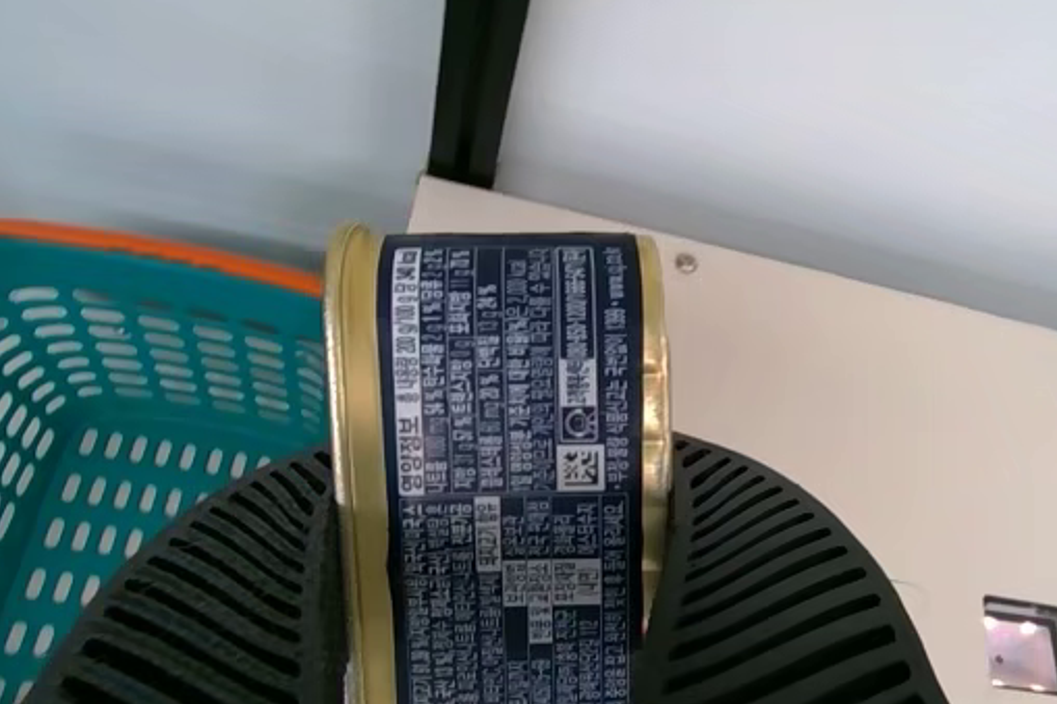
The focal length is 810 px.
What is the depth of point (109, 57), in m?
0.507
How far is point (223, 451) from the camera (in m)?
0.628
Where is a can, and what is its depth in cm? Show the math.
Position in the image: (501, 362)
Endpoints: (338, 518), (668, 498)
Size in the image = sqrt((668 - 338)^2 + (518 - 498)^2) = 331 px
Real size: about 4.6 cm
Distance from the camera = focal length * real size / size in the image = 810 * 4.6 / 331 = 11.3 cm
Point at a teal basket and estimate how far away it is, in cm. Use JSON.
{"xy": [92, 389], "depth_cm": 59.4}
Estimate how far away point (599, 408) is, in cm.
11.3
